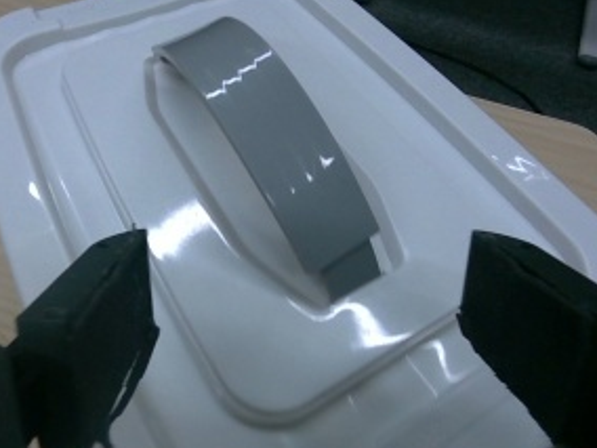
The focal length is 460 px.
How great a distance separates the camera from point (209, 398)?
0.469 ft

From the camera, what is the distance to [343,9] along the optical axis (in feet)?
0.814

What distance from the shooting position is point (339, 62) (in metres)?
0.236

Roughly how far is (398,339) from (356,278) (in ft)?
0.083

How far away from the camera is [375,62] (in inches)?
9.09

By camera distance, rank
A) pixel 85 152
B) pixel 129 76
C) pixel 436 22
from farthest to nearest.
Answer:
pixel 436 22 → pixel 129 76 → pixel 85 152

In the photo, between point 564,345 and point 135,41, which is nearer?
point 564,345

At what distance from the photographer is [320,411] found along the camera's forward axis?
0.147 meters

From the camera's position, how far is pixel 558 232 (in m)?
0.191

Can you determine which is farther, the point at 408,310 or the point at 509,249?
the point at 408,310

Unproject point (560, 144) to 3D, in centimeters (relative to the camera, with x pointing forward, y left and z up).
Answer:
(37.2, -20.5, 6.3)

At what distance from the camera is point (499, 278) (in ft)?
0.287

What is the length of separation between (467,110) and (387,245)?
0.271 feet

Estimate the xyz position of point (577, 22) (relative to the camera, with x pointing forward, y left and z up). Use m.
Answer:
(1.619, -0.948, 0.689)

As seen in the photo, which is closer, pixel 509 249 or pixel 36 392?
pixel 36 392

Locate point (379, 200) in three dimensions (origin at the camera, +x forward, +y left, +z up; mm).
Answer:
(195, -34, 10)

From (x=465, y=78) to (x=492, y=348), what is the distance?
145.8 centimetres

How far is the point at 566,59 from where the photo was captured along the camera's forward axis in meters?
1.495

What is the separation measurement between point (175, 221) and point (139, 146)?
0.130ft

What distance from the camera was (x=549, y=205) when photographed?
0.195 metres

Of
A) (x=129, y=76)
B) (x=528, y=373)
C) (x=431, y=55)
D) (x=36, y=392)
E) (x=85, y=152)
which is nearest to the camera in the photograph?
(x=36, y=392)

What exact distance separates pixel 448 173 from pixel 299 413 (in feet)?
0.400

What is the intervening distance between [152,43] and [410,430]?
199 millimetres
